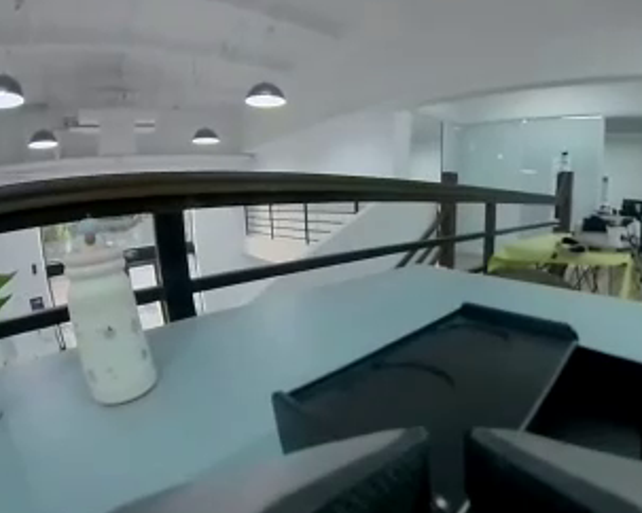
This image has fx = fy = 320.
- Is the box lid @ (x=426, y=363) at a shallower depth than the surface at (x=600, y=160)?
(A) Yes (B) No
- (A)
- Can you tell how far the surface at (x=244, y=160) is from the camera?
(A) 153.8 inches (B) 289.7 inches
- (B)
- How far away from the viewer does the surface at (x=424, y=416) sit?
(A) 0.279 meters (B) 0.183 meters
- (B)
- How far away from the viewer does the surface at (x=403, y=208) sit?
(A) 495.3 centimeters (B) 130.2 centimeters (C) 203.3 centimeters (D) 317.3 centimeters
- (D)
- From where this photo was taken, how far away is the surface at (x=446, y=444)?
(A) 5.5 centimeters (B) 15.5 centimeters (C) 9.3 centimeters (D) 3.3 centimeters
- (B)
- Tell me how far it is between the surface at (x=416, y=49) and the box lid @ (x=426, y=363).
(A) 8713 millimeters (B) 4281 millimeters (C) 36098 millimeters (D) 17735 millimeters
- (B)
